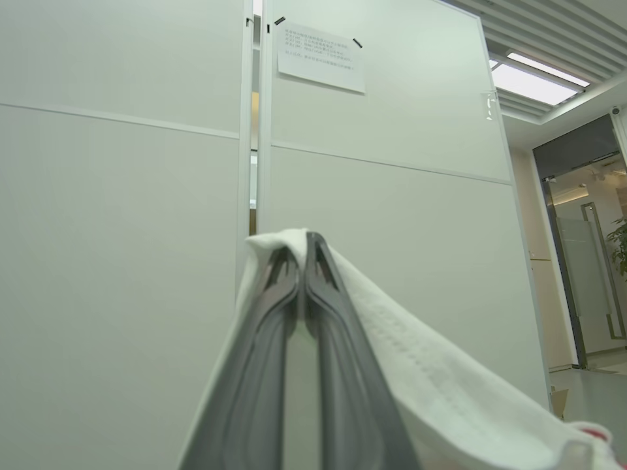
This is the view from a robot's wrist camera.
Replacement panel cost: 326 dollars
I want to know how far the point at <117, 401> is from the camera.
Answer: 61.1 cm
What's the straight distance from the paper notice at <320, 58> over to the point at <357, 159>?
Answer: 35.7 cm
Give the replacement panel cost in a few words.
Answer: 326 dollars
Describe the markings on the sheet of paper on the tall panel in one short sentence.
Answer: The white sheet has several lines of small dark printed text.
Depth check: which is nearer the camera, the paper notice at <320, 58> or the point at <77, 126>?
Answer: The point at <77, 126>
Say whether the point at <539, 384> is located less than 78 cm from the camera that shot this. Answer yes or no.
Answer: No
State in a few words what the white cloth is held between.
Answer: The grey gripper fingers.
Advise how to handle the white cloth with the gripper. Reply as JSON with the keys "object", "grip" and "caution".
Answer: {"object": "white cloth", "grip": "pinch it firmly between the fingertips", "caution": "lift slowly so it does not slip or snag"}
